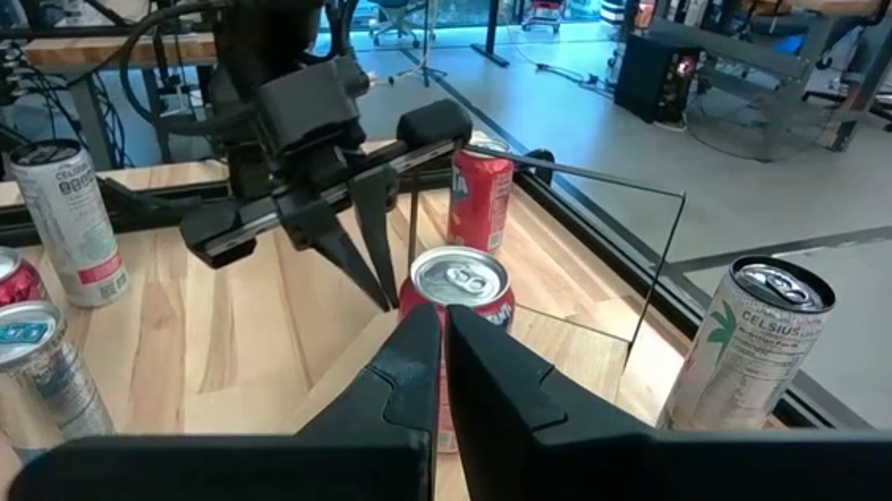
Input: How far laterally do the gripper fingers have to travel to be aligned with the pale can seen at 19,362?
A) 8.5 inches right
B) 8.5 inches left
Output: B
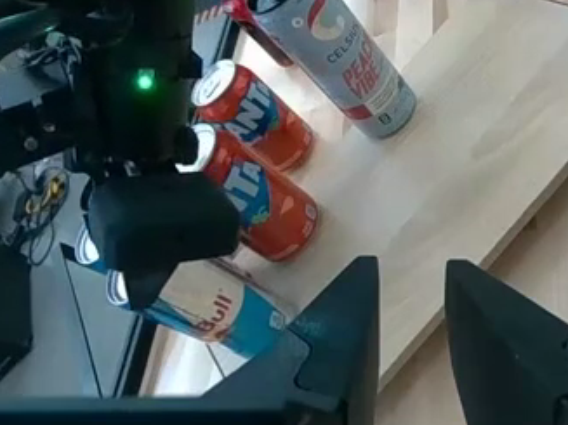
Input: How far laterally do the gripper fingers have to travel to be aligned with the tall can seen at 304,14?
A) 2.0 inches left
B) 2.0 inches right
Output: A
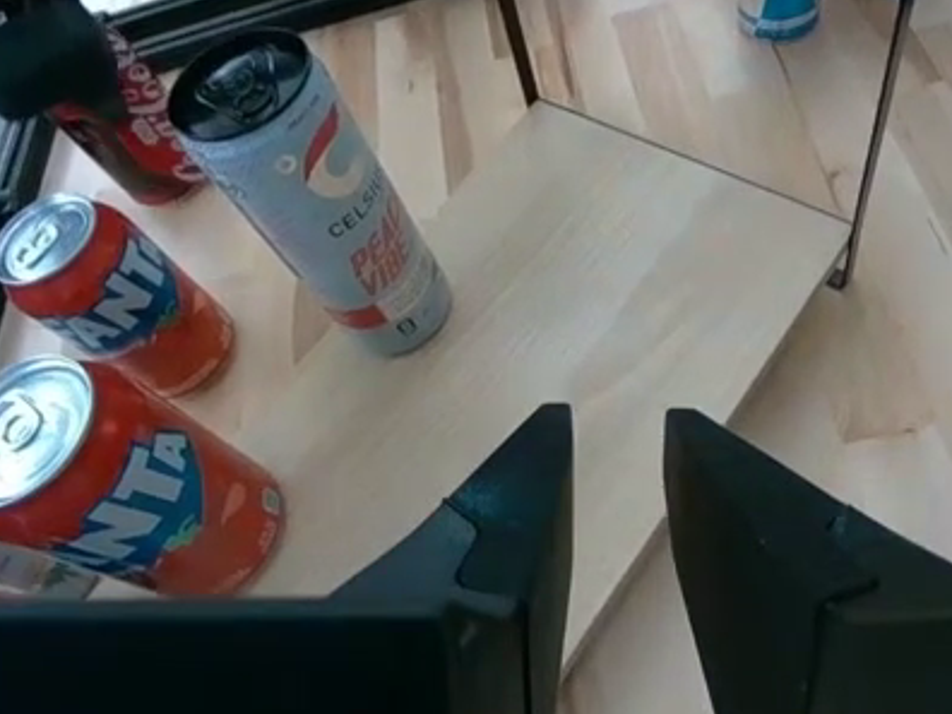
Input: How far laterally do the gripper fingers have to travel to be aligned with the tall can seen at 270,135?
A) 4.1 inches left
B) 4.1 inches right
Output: A
